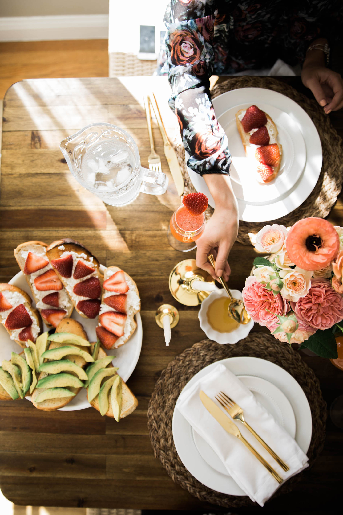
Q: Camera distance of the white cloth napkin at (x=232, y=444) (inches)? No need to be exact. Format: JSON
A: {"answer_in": 29}
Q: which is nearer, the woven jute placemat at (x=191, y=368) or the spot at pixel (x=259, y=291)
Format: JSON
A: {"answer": "spot at pixel (x=259, y=291)"}
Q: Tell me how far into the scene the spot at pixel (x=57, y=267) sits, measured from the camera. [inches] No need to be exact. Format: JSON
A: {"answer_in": 31}
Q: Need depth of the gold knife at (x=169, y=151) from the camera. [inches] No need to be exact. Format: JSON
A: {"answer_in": 32}
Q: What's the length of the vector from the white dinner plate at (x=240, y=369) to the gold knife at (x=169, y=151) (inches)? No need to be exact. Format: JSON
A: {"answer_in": 18}
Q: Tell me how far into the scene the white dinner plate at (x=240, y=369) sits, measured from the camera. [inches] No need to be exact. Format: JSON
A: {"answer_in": 30}
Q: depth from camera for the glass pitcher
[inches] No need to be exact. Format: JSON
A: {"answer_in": 31}
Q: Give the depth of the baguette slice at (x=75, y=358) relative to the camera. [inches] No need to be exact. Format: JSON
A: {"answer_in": 30}
